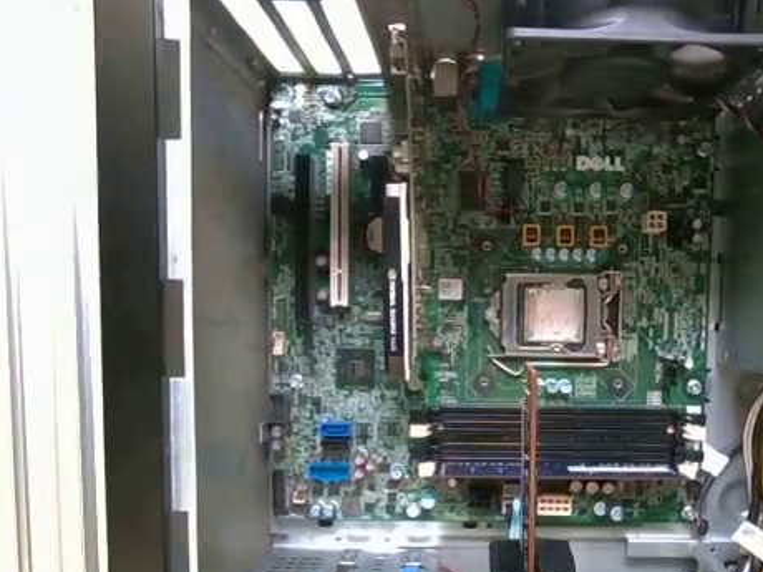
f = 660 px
Q: Whats the length of the CPU socket seen at 546,315
(in cm)
A: 7.4
Q: Would you mind estimating how wide the CPU socket seen at 546,315 is (cm)?
A: 4.8
Q: I want to know how far the motherboard seen at 453,256 is from the CPU socket seen at 546,315. (in cm)
A: 6.2
